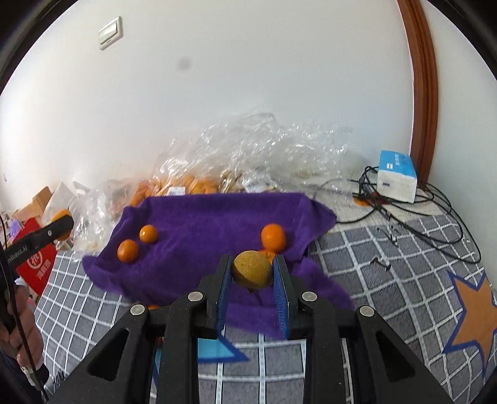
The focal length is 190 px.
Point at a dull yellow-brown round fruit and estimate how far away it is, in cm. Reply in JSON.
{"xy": [252, 269], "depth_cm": 10.7}
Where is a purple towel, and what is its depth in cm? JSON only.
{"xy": [199, 229], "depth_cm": 32.2}
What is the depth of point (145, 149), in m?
0.452
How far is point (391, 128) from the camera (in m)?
0.372
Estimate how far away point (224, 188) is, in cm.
37.1
